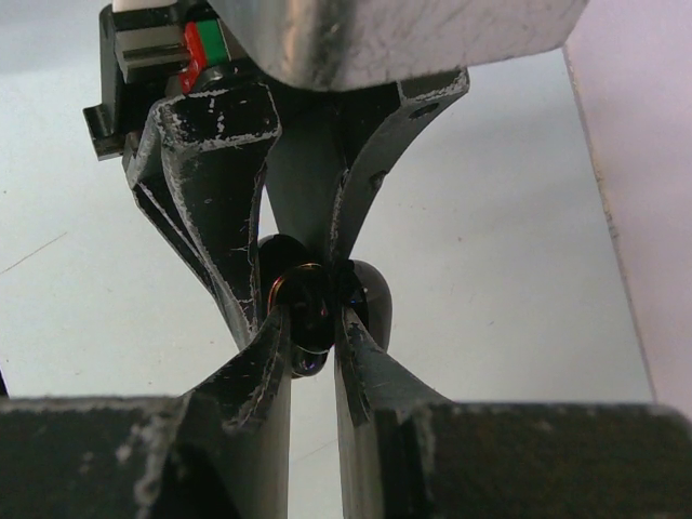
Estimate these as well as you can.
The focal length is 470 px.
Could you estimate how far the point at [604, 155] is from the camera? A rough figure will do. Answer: 65 centimetres
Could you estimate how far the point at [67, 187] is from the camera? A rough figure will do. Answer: 37 centimetres
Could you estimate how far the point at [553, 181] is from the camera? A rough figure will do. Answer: 61 centimetres
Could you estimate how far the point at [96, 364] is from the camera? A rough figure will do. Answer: 37 centimetres
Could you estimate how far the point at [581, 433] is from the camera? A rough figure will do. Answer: 3 centimetres
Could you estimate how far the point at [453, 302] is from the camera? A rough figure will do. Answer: 53 centimetres
